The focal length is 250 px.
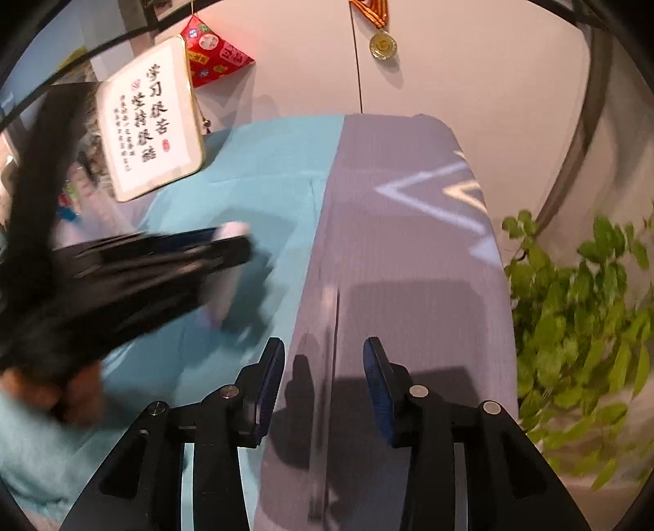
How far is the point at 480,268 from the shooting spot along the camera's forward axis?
16.7cm

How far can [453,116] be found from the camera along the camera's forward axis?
41.9 centimetres

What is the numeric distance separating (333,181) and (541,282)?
402mm

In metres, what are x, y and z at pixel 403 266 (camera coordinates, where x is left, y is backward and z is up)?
(-0.057, -0.178, 0.009)

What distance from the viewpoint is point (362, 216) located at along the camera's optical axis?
8.25 inches

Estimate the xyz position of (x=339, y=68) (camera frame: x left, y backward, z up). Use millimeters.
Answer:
(-30, -396, 449)

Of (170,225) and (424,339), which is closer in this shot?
(424,339)

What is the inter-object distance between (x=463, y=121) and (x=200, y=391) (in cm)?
64.4

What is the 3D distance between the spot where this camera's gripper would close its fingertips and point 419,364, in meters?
0.059

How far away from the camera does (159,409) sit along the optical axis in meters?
0.062

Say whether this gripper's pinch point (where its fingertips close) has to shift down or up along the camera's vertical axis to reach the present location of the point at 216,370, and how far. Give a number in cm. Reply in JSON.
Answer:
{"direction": "down", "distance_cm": 2.6}

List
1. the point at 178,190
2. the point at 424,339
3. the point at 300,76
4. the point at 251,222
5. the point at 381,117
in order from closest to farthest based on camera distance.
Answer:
the point at 424,339, the point at 251,222, the point at 178,190, the point at 381,117, the point at 300,76

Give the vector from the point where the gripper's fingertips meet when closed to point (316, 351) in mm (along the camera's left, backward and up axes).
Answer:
(6, -24, -8)

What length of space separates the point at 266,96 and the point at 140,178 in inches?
14.61

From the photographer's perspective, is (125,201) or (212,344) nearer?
(212,344)

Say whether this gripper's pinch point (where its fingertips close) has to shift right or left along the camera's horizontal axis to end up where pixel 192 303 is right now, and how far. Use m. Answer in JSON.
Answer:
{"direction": "left", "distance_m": 0.053}

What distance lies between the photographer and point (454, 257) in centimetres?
17.6

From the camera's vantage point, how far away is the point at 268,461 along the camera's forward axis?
115mm

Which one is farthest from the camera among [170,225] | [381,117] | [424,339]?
[381,117]

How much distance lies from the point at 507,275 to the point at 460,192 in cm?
27.8

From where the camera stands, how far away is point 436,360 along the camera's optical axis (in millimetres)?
138

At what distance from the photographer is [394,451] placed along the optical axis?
0.111 m

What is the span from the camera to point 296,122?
1.146 feet

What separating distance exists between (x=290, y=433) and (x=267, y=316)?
3.17 inches

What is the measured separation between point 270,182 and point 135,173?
25.3cm

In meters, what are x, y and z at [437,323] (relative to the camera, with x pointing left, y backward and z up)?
(-0.073, -0.151, -0.029)

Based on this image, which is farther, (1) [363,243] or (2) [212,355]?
(1) [363,243]
